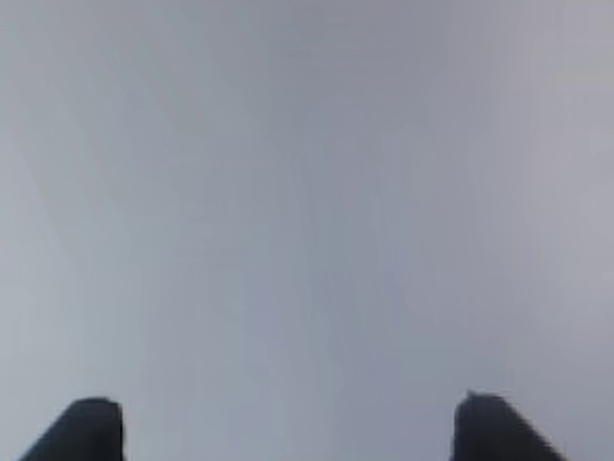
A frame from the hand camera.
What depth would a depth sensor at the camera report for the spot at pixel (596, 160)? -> 275 millimetres.
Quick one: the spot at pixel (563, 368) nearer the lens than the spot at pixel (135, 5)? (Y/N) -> N.
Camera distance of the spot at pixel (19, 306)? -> 259 millimetres.
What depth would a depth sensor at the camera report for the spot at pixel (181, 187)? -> 258 millimetres.
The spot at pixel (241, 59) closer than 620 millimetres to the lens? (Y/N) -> Y.
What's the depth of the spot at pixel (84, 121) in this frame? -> 250 millimetres.
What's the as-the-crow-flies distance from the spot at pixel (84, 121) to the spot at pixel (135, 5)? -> 31 millimetres.
